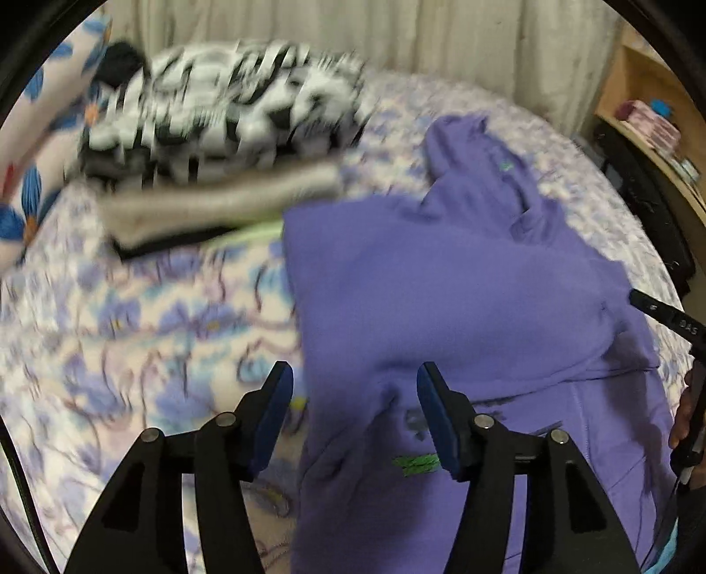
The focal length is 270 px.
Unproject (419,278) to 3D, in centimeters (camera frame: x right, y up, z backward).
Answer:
(5.2, 1.6, -20.4)

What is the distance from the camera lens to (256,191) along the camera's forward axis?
218 millimetres

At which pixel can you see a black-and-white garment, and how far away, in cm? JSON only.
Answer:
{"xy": [220, 115], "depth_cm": 15.6}

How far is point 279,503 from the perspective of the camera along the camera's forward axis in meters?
0.129

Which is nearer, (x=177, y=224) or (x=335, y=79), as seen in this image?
(x=335, y=79)

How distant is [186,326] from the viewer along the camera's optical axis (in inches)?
7.51

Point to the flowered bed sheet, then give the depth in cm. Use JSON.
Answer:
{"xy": [132, 331], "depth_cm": 17.9}

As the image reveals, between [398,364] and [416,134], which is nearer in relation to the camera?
[398,364]

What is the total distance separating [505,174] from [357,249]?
276mm

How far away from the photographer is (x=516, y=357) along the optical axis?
0.611ft

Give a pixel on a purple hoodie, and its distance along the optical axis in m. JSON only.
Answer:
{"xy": [463, 287], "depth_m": 0.209}

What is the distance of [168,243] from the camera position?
0.231m

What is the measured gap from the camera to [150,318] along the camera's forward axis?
0.190 m

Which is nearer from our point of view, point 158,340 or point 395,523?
point 395,523

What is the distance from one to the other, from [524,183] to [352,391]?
39.0 cm

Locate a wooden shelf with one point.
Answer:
(649, 115)

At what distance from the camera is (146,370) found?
0.160m

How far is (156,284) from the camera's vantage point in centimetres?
21.0

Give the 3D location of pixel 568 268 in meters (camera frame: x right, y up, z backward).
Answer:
(0.265, 0.039, -0.253)

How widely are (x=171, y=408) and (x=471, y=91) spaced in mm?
1162

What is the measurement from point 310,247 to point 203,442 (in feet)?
0.588
